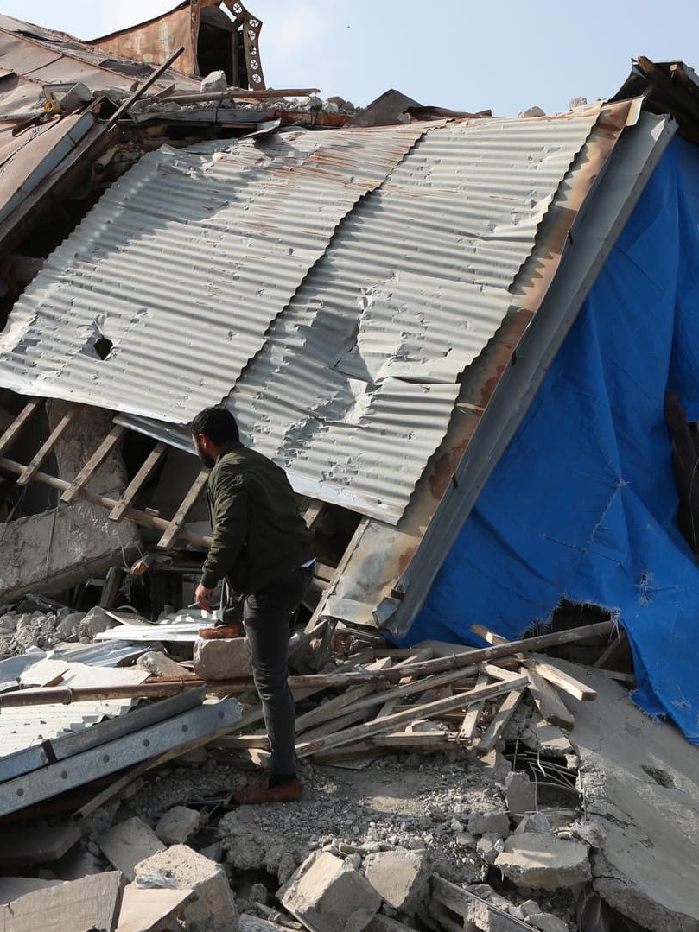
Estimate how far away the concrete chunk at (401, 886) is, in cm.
459.4
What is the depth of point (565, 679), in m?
5.949
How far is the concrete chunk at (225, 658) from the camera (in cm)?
554.7
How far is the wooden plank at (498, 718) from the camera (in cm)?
562.9
